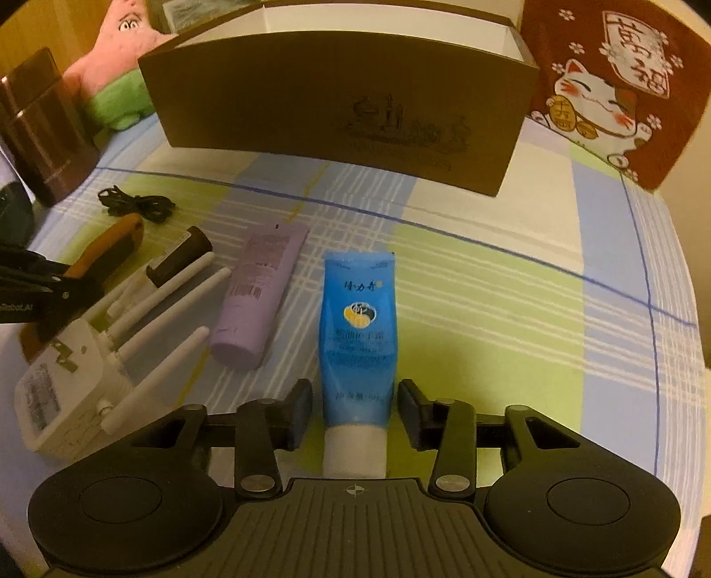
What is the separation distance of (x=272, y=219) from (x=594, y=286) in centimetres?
24.9

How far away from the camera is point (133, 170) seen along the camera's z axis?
0.941ft

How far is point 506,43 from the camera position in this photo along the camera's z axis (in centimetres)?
26.7

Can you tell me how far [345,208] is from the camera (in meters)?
0.240

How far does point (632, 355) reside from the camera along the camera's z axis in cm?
17.2

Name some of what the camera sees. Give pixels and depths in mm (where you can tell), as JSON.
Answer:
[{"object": "blue tube", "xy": [358, 338], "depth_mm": 135}, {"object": "brown box", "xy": [338, 107], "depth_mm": 217}, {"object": "router", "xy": [67, 383]}, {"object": "purple tube", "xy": [260, 285], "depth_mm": 179}, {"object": "checked cloth", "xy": [489, 311], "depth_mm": 194}]

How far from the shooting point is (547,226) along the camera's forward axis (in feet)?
0.757

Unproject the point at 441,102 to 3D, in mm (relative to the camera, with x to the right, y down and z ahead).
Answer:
(59, -140, 189)

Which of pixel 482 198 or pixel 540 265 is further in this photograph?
pixel 482 198

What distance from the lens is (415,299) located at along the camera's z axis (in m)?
0.200

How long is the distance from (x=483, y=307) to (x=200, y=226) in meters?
0.216

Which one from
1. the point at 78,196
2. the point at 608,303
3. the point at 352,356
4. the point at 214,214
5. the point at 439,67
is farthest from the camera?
the point at 78,196

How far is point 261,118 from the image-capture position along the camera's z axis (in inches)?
9.60

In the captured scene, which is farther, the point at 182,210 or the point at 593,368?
the point at 182,210

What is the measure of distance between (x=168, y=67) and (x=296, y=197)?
182 mm

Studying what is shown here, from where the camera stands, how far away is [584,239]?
0.736 feet

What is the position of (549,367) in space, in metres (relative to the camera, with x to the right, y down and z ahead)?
(0.119, 0.036, 0.174)

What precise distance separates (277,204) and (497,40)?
349 mm
